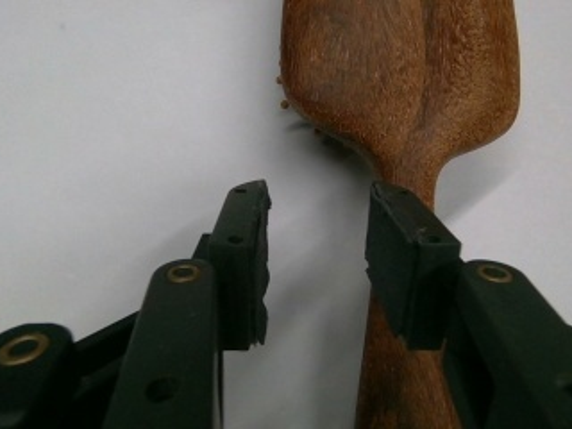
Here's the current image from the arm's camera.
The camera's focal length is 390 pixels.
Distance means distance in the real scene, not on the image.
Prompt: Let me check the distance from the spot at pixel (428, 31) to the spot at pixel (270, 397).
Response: 12.5 cm.

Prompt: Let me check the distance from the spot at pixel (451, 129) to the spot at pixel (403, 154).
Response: 1.8 cm.

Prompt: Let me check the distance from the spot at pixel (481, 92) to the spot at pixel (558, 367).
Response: 9.6 cm.

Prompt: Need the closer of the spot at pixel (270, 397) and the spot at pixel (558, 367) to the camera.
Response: The spot at pixel (558, 367).

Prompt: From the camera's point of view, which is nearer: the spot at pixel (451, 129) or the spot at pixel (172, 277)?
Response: The spot at pixel (172, 277).

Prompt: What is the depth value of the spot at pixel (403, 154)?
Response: 11.6 cm.

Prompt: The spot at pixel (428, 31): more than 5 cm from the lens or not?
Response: Yes.

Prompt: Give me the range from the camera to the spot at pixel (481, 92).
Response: 12.1 cm.

